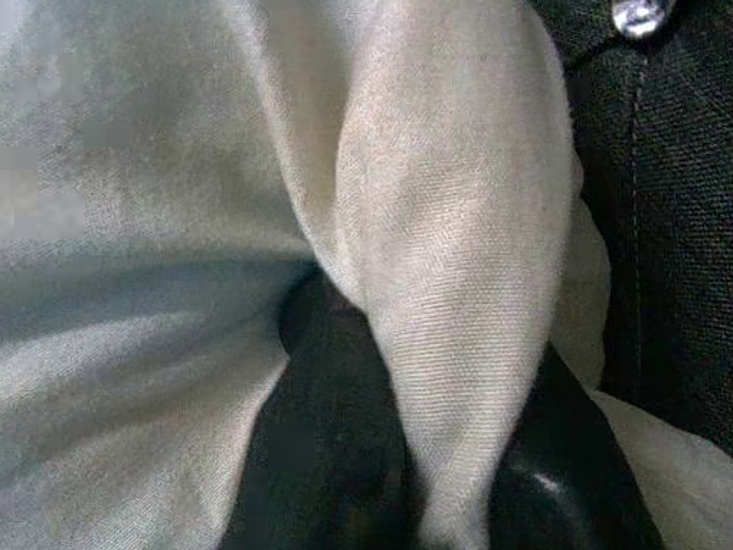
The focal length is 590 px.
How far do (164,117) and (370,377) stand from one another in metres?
0.04

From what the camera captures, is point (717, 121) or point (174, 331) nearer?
point (174, 331)

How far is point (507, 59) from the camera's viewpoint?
0.212ft

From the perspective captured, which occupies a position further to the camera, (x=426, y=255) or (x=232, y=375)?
(x=232, y=375)

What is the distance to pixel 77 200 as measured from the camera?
0.07 m

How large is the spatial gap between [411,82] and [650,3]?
0.263ft

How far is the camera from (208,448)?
0.08 metres

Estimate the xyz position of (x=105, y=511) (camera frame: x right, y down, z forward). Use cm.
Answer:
(-3.5, 3.1, 7.8)

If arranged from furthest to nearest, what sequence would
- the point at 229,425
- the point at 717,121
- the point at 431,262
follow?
the point at 717,121
the point at 229,425
the point at 431,262

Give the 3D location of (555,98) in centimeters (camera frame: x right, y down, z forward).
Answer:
(2.2, -2.1, 6.8)

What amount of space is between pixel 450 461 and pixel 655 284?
9.1 centimetres

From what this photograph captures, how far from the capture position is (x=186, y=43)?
0.07 meters

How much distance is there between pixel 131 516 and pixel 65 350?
0.077 feet

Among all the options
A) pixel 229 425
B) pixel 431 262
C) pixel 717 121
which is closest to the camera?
pixel 431 262

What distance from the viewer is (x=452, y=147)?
2.41 inches

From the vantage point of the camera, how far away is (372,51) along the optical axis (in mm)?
67

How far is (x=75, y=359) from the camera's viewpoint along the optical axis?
7.6 centimetres

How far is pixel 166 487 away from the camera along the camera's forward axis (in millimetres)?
80

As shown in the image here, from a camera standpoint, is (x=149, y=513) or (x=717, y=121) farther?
(x=717, y=121)

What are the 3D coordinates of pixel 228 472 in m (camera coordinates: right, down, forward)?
(-0.019, 0.027, 0.081)

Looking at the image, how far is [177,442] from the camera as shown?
0.08 meters

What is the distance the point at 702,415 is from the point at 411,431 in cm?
9.8
